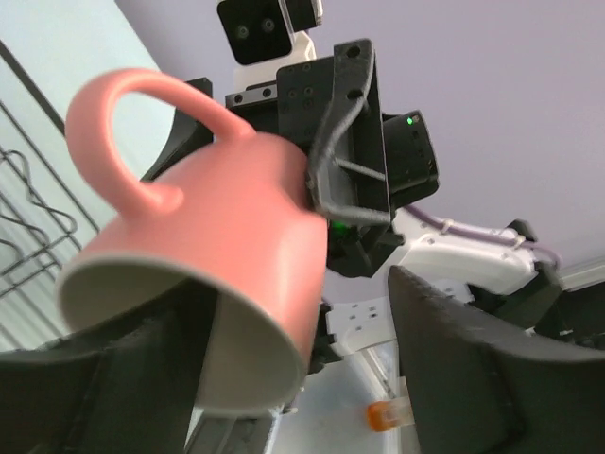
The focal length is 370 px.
<question>Can you see whether the spot at pixel (479, 181) or the pink cup at (236, 218) is farther from the camera?</question>
<answer>spot at pixel (479, 181)</answer>
<question>As seen in the photo, which lies farther from the camera: the spot at pixel (475, 390) or the spot at pixel (391, 30)?</question>
<answer>spot at pixel (391, 30)</answer>
<question>Depth reading at the spot at pixel (369, 261) (inches)? Number only.</question>
<answer>13.3</answer>
